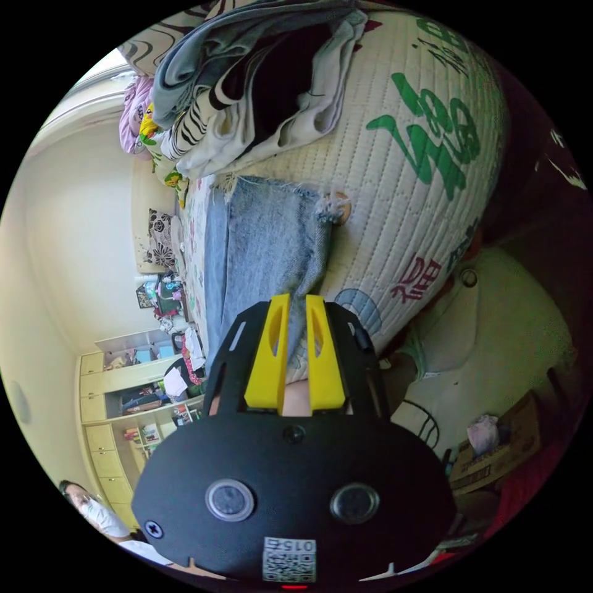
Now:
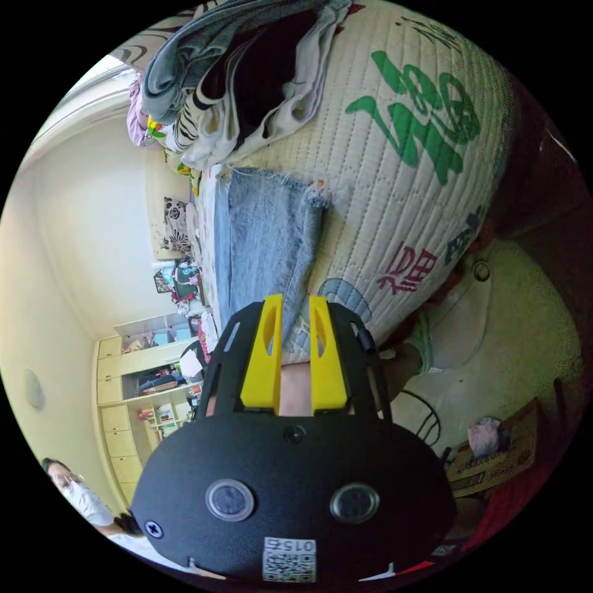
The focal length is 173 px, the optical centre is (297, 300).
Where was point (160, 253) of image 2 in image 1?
[144, 267]
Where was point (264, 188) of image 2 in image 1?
[272, 198]
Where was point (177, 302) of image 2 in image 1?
[160, 318]
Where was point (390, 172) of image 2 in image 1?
[408, 187]
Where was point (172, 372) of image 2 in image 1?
[155, 391]
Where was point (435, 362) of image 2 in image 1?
[429, 367]
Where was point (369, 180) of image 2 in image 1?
[388, 194]
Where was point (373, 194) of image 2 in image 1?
[392, 208]
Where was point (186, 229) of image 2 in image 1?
[171, 242]
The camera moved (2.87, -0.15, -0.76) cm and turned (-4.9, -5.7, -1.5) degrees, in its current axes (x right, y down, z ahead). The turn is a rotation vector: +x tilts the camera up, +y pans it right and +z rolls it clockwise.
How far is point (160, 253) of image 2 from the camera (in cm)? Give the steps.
In image 1: (144, 267)
Lens distortion: too large to triangulate
Depth ≈ 166.8 cm
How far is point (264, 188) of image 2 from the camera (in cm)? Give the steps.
In image 1: (272, 198)
Lens distortion: too large to triangulate
Depth ≈ 16.6 cm
